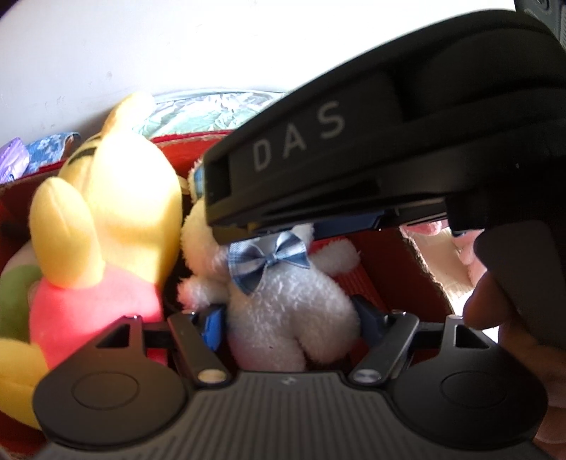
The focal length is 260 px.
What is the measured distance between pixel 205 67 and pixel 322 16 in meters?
0.270

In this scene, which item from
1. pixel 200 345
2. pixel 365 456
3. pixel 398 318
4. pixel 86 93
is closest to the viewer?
pixel 365 456

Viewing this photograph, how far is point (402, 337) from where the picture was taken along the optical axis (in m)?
0.082

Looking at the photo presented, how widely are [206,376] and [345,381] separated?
3.6cm

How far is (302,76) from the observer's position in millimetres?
525

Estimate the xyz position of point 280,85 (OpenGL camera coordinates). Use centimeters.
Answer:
(-2.6, 34.0, -52.7)

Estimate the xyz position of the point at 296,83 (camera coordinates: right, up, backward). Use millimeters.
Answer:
(9, 349, -534)

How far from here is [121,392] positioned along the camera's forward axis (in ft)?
0.152

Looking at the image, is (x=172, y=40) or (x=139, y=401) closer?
(x=139, y=401)

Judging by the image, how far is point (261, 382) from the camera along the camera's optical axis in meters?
0.058

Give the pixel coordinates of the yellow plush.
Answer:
(134, 197)

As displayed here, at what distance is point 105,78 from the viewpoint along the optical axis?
0.362 meters

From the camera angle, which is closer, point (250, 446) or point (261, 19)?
point (250, 446)

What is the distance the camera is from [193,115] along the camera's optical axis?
1.377 ft

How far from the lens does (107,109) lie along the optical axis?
0.413 m

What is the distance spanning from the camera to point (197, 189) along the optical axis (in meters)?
0.199

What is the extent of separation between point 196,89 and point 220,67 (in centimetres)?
7.0

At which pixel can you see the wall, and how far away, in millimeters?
(141, 46), 349 millimeters

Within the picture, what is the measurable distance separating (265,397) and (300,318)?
76 mm
